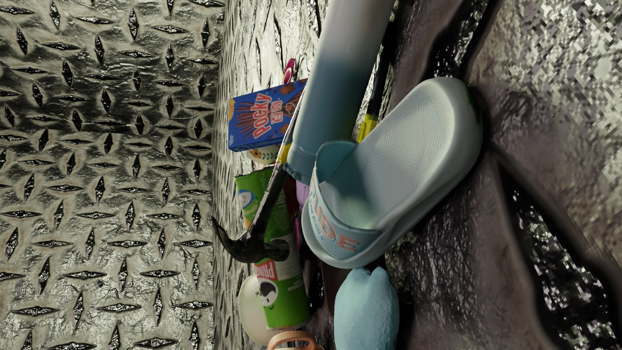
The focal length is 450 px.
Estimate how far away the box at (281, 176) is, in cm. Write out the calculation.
Edge pixels: (278, 163), (280, 261)
True span across the view ≈ 16.6 cm
Span in pixels = √((280 - 278)² + (261 - 163)²) = 98 px
Distance = focal length × true span / span in pixels = 450 × 16.6 / 98 = 76.2 cm
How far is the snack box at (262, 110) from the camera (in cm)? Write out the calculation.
Edge pixels: (228, 147), (307, 78)
True span across the view ≈ 15.8 cm
Span in pixels = √((307 - 228)² + (147 - 78)²) = 105 px
Distance = focal length × true span / span in pixels = 450 × 15.8 / 105 = 67.7 cm
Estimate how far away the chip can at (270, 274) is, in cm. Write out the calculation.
Edge pixels: (255, 170), (291, 330)
True span across the view ≈ 24.3 cm
Span in pixels = √((291 - 255)² + (330 - 170)²) = 164 px
Distance = focal length × true span / span in pixels = 450 × 24.3 / 164 = 66.7 cm
